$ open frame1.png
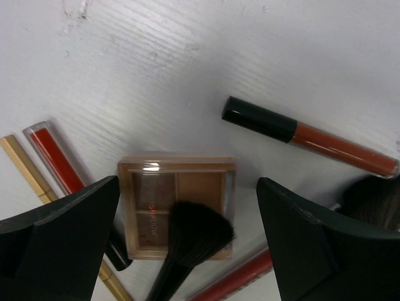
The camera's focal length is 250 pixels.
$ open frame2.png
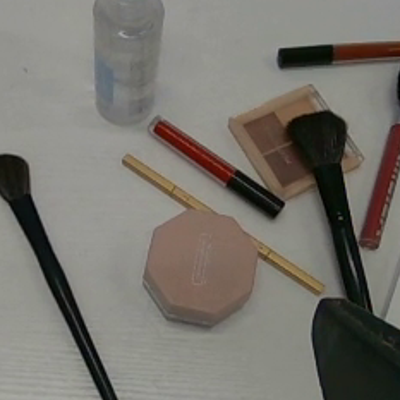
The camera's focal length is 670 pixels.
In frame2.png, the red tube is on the right.
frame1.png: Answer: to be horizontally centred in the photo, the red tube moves right.
